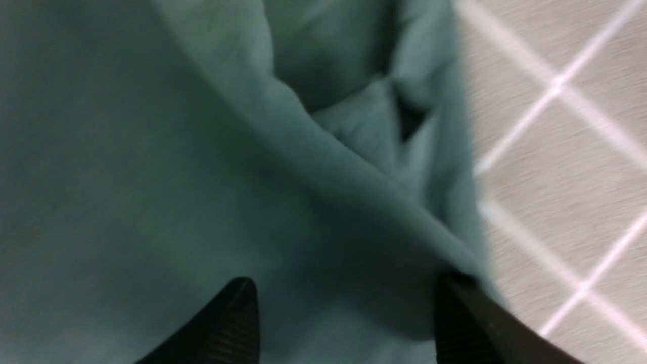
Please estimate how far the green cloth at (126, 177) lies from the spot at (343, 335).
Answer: 3.3in
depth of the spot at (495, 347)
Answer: 3.2in
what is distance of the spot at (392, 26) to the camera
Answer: 5.3in
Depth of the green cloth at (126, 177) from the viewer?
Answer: 5.6in
